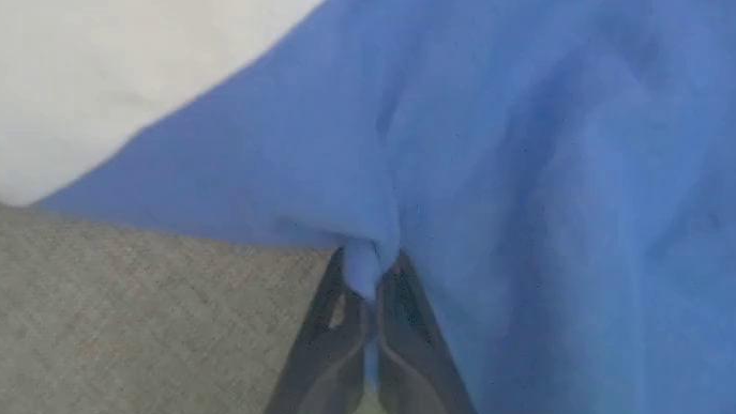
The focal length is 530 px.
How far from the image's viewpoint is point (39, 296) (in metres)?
0.098

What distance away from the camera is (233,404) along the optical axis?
0.096 meters

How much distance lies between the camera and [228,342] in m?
0.097

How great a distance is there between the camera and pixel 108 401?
3.79 inches

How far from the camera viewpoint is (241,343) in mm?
97

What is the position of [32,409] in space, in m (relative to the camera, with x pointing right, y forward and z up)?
(-0.063, 0.096, -0.038)

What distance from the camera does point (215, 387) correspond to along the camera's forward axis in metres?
0.096

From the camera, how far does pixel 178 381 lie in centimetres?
9.6

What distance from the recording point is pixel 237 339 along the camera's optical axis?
0.317 ft

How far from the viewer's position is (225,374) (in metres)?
0.096
